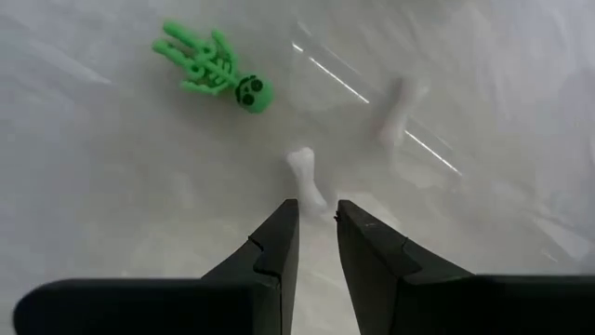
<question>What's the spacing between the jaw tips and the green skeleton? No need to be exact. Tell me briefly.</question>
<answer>The fingertips are 62 millimetres from the green skeleton.</answer>
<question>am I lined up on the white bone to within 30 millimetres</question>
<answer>yep</answer>
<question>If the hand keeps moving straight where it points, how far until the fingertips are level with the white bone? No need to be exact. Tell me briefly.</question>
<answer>About 6 millimetres, forward only.</answer>
